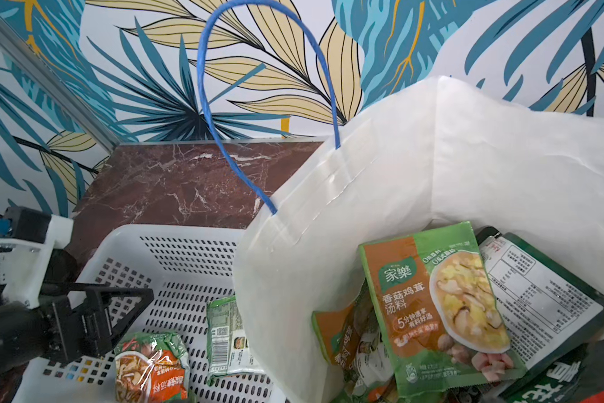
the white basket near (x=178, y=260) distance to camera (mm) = 505
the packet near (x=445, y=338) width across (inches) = 5
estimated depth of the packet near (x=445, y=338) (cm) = 28
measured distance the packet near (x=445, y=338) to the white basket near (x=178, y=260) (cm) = 43
